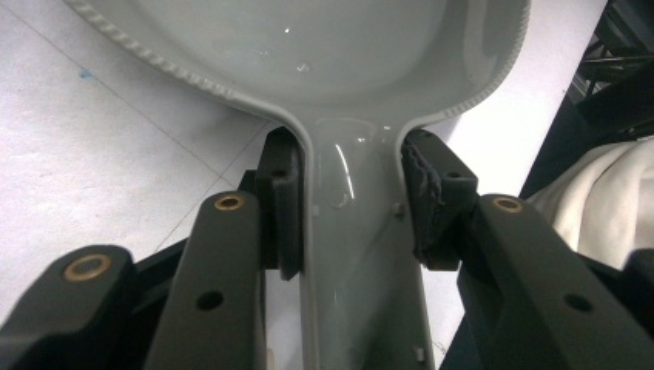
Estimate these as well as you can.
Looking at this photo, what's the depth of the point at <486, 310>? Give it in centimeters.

6.9 centimeters

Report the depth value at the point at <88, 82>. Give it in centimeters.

10.1 centimeters

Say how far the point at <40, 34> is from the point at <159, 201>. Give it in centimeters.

6.0 centimeters

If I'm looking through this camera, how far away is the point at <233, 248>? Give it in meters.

0.062 meters

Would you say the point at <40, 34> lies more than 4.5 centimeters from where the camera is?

Yes

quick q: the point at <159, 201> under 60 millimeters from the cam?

No

